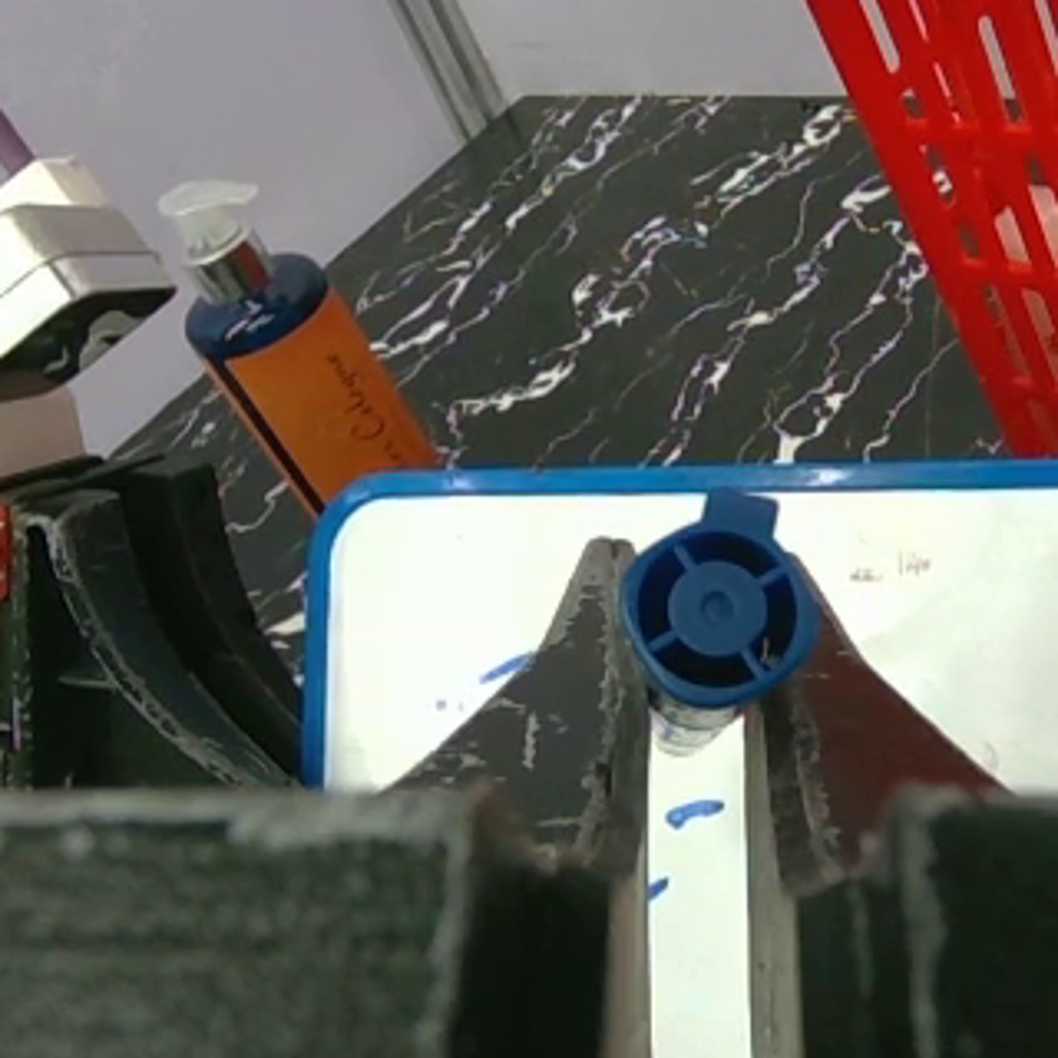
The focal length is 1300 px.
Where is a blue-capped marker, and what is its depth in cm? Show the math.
Location: (719, 603)
Edges: (678, 529), (749, 700)
Span in pixels = sqrt((749 - 678)^2 + (700 - 529)^2) = 185 px
True span ≈ 1.3 cm
Depth = focal length * true span / span in pixels = 1300 * 1.3 / 185 = 9.1 cm
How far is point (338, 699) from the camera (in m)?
0.29
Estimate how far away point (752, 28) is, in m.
0.76
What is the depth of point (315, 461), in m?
0.49
